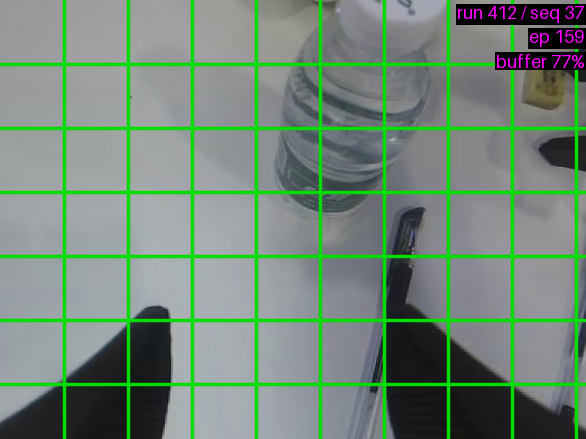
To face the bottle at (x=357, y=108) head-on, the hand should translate 3.0 centimeters right and 3.8 centimeters up.
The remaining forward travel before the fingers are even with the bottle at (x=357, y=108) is 9.0 centimeters.
